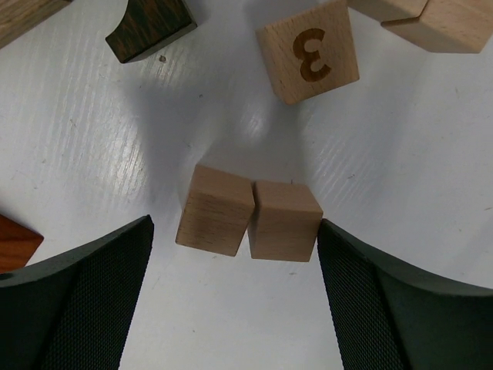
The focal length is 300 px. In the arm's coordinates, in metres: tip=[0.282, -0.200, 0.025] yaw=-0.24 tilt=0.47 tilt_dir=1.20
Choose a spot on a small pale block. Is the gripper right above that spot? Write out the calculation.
Small pale block: pixel (306, 48)
Spot straight below the gripper: (233, 222)
Gap right in the picture ~ 0.027 m
Gap up in the picture ~ 0.079 m
Picture right, in the arm's axes = (cos(yaw), sin(yaw)) = (cos(-0.24), sin(-0.24)) = (0.971, -0.238)
Picture up, in the arm's axes = (-sin(yaw), cos(yaw)) = (0.238, 0.971)
Move = gap right * picture right + gap up * picture up = 0.027 * (0.971, -0.238) + 0.079 * (0.238, 0.971) = (0.045, 0.070) m
Target = tip + move = (0.282, -0.200) + (0.045, 0.070) = (0.327, -0.130) m
Distance to move = sqrt(0.045**2 + 0.070**2) = 0.083 m
Lined up (within 0.02 m)? 0.083 >= 0.02, so no
